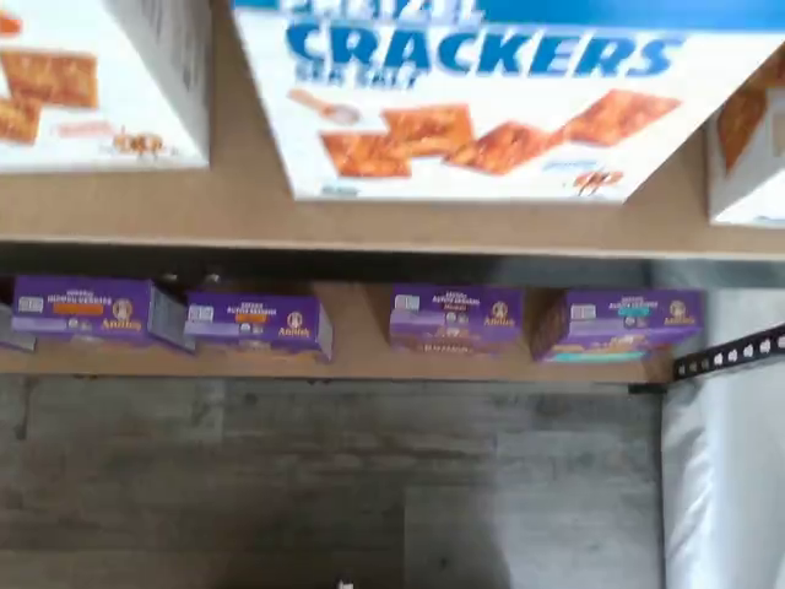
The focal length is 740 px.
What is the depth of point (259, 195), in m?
0.318
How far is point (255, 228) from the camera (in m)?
0.316
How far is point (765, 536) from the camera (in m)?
0.886
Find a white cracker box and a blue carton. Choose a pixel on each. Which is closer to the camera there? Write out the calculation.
White cracker box: at (746, 153), depth ≈ 28.4 cm
Blue carton: at (492, 111), depth ≈ 23.0 cm
Compare the depths: 23.0 < 28.4
Closer to the camera: blue carton
